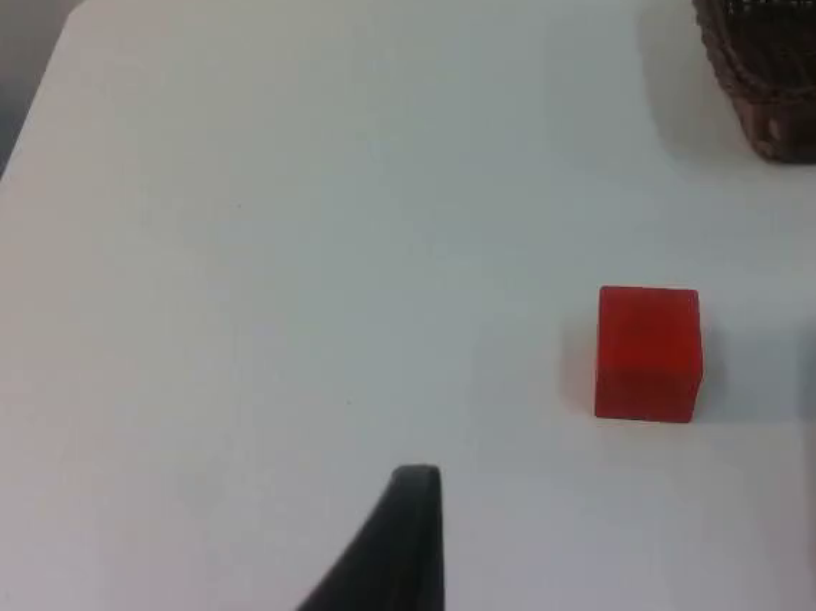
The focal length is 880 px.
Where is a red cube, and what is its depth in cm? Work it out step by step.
Location: (648, 346)
Edge pixels: (647, 419), (652, 289)
Apparent size = √((652 - 647)² + (419 - 289)²) = 130 px
Actual size ≈ 6.6 cm
Depth = focal length · actual size / apparent size = 880 · 6.6 / 130 = 44.7 cm
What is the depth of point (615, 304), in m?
0.434
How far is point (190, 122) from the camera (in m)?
0.628
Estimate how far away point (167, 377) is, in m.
0.487
